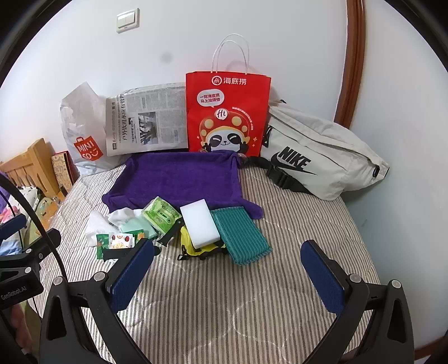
> If you moved each item into the custom-cut foam slot meant for the other, which would drop in easily, the white Nike bag near (318, 152) or the white sponge?
The white sponge.
> Scanned at equal distance, which of the white sponge or the white Nike bag near (318, 152) would fill more pixels of a time-of-flight sensor's image?
The white Nike bag.
